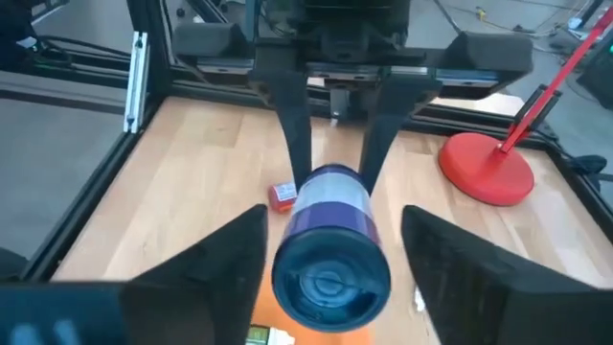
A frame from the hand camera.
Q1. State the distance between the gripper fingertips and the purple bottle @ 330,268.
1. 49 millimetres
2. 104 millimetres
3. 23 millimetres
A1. 3. 23 millimetres

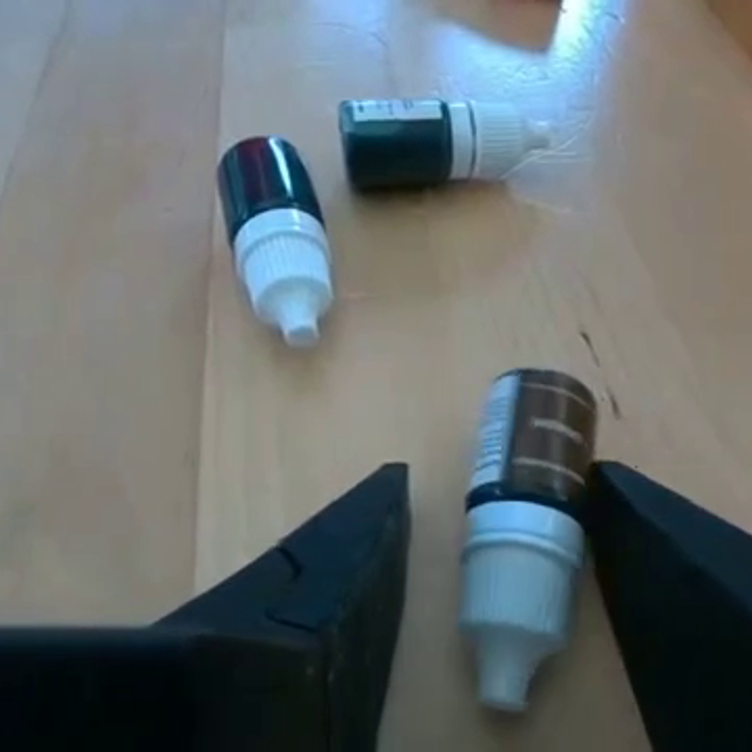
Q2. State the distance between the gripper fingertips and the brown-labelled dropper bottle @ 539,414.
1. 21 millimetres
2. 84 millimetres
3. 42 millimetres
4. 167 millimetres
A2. 1. 21 millimetres

